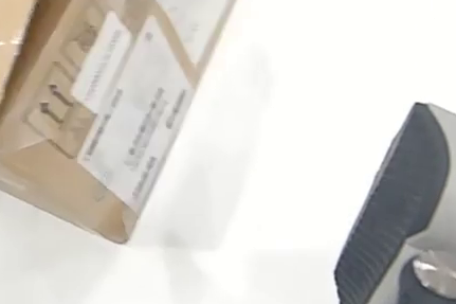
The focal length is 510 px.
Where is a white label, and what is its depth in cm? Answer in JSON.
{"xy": [139, 120], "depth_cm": 33.2}
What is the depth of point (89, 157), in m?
0.298
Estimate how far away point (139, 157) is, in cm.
34.3
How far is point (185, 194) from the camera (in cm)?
35.8
